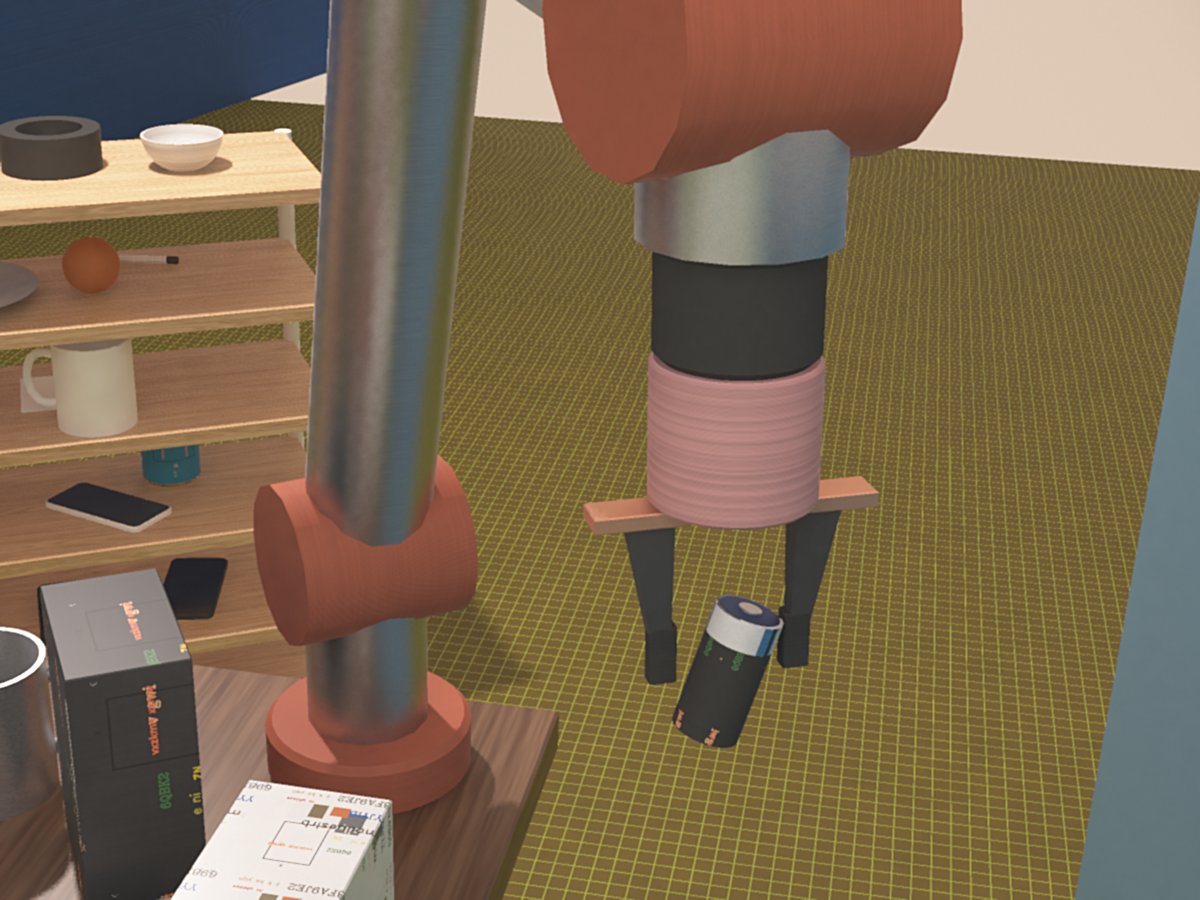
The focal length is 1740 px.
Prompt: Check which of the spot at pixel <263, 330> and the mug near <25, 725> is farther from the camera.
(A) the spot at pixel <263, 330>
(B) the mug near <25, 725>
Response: (A)

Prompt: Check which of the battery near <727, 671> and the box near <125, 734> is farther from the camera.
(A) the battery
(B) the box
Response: (B)

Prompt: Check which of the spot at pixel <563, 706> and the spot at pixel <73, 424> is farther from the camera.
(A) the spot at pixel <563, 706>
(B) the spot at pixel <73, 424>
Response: (A)

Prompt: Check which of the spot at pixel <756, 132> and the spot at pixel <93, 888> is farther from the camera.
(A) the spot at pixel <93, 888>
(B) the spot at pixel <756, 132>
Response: (A)

